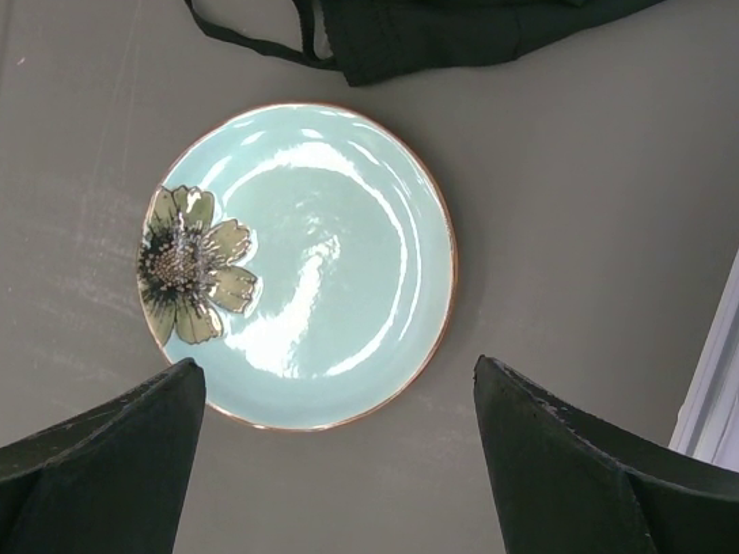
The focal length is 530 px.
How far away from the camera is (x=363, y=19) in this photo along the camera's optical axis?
0.29 metres

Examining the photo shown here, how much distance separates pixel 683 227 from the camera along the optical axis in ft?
1.03

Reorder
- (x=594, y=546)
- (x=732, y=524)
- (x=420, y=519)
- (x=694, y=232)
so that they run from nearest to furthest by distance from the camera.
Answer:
(x=732, y=524) < (x=594, y=546) < (x=694, y=232) < (x=420, y=519)

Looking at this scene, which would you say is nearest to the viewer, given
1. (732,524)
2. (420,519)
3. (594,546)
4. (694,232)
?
(732,524)

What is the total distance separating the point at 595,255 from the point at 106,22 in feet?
1.14

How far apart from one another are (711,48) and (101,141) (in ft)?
1.24

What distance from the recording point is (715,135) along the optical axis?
0.31m

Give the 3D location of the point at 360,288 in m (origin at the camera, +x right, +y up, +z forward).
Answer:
(-0.006, -0.007, 0.330)

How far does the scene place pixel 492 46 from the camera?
298 millimetres

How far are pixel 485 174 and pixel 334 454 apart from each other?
0.660ft

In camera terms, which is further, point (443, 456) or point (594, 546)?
point (443, 456)

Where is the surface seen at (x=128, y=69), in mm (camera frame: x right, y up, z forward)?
(-160, 137, 350)

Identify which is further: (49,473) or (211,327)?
(211,327)

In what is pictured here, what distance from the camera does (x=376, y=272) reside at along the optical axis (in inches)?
12.90

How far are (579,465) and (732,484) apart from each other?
0.82 inches

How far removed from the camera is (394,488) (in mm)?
340

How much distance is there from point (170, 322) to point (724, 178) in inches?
13.44

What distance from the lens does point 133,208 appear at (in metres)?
0.35

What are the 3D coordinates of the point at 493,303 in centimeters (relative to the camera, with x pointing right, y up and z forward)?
(7.6, -1.6, 32.8)

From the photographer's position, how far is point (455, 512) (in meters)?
0.34

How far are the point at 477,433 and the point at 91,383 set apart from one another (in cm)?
26.5

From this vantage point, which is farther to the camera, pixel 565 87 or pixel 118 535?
pixel 565 87

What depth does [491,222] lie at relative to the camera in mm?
326
